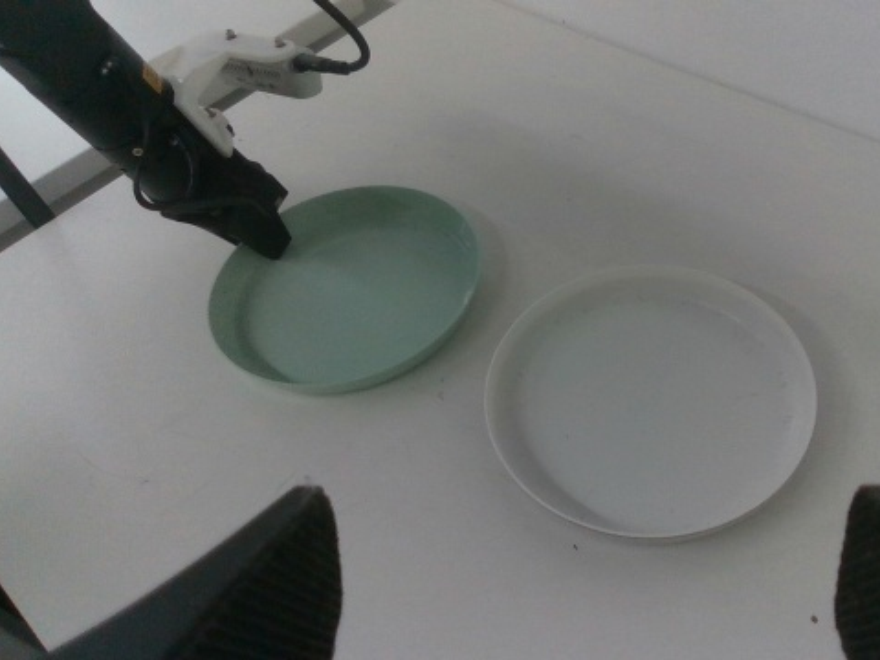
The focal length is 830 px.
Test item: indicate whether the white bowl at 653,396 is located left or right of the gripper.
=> right
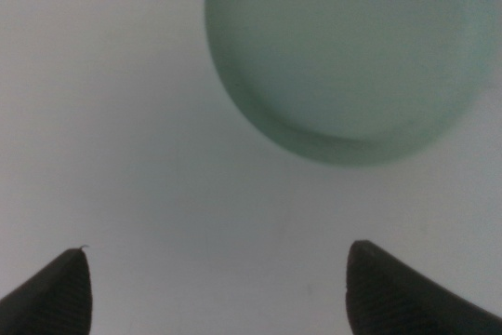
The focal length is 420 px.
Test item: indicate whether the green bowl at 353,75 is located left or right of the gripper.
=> right
